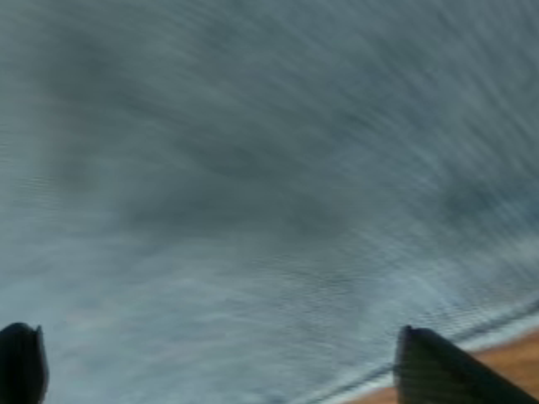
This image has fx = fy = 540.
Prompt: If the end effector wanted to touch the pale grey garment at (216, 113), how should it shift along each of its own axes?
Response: left by 1 mm / up by 38 mm / forward by 18 mm

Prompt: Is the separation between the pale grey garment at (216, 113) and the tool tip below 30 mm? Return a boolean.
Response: false

